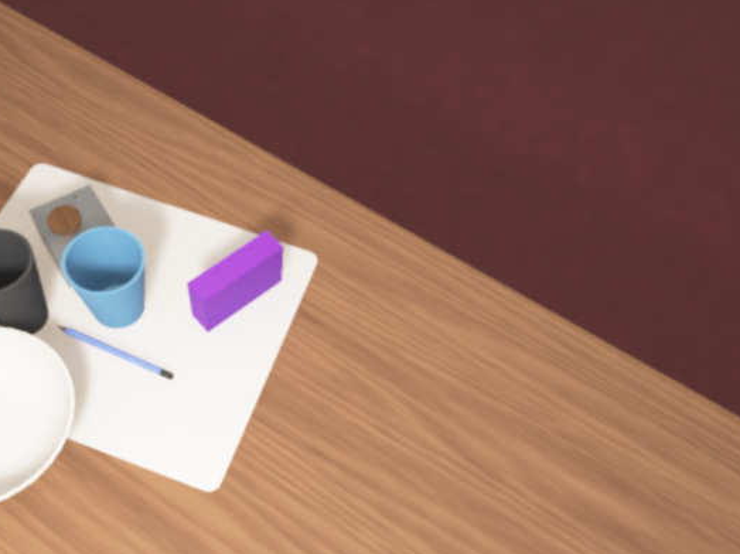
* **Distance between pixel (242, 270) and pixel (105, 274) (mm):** 142 mm
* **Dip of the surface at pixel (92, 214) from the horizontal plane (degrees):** 0 degrees
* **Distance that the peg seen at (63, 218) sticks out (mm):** 6 mm
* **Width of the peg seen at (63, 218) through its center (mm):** 33 mm
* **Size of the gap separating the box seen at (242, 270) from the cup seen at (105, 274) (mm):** 39 mm
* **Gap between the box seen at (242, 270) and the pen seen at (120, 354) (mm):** 54 mm
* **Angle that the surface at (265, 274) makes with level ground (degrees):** 90 degrees
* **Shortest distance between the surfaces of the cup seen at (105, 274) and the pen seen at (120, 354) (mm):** 16 mm
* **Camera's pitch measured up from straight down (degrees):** 33 degrees
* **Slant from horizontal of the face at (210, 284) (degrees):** 1 degree
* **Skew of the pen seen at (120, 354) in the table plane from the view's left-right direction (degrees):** 22 degrees
